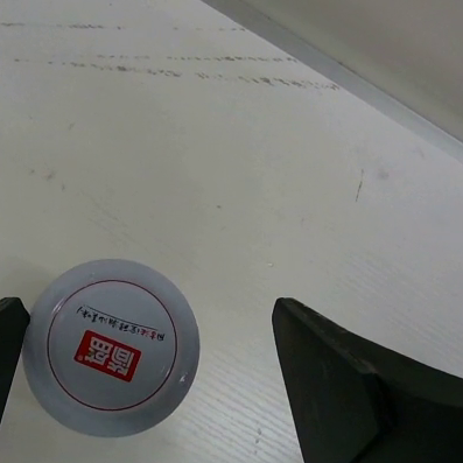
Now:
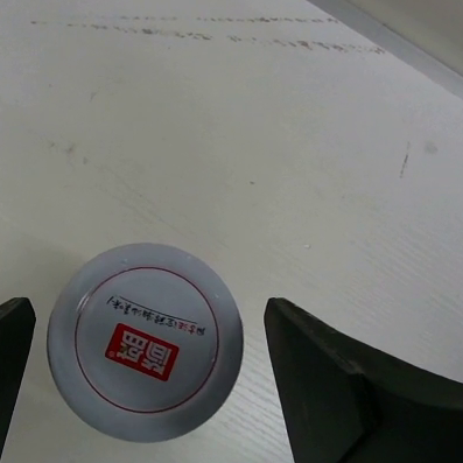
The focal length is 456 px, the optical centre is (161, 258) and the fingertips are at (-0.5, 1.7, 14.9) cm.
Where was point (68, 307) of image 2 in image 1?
[41, 316]
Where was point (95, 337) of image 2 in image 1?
[65, 343]
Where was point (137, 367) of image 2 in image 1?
[103, 370]
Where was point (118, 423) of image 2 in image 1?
[83, 420]
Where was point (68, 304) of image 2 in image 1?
[41, 314]
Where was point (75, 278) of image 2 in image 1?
[47, 290]
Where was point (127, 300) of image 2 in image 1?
[94, 310]
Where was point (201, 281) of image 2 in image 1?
[161, 293]
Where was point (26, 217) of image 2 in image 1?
[7, 239]
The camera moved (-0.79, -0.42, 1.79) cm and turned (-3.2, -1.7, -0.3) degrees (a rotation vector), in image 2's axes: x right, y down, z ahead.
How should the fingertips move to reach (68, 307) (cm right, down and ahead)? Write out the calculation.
Same point in image 1: (41, 316)
Lens distortion: small
Without the rotation = (41, 316) rotated by (3.2, 1.7, 0.3) degrees = (56, 289)
Disparity in y = 289 - 307 = -18 px
Pixels from centre = 289 - 258 = 31 px
Depth = (focal length * move down - pixels from centre * move ahead) / disparity = (456 * (-0.42) - 31 * 1.79) / (-18) = (-191.52 - 55.49) / (-18) = -247.01 / (-18) = 13.7 cm
Right of the camera = (x - centre x) * depth / focal length = (68 - 161) * 13.7 / 456 = -2.8 cm
Down from the camera = (y - centre y) * depth / focal length = (307 - 258) * 13.7 / 456 = 1.5 cm
Offset = (right, down, depth) - fingertips = (-2.8, 1.5, 13.7) - (-0.5, 1.7, 14.9) = (-2.3, -0.2, -1.2) cm
Between the fingers? maybe
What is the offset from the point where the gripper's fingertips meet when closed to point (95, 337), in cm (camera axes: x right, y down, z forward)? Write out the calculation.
Same point in image 1: (65, 343)
Lens distortion: small
Without the rotation = (65, 343) rotated by (3.2, 1.7, 0.3) degrees = (79, 316)
Disparity in y = 316 - 337 = -21 px
Pixels from centre = 316 - 258 = 58 px
Depth = (focal length * move down - pixels from centre * move ahead) / disparity = (456 * (-0.42) - 58 * 1.79) / (-21) = (-191.52 - 103.82) / (-21) = -295.34 / (-21) = 14.1 cm
Right of the camera = (x - centre x) * depth / focal length = (95 - 161) * 14.1 / 456 = -2.0 cm
Down from the camera = (y - centre y) * depth / focal length = (337 - 258) * 14.1 / 456 = 2.4 cm
Offset = (right, down, depth) - fingertips = (-2.0, 2.4, 14.1) - (-0.5, 1.7, 14.9) = (-1.5, 0.7, -0.8) cm
Between the fingers? yes
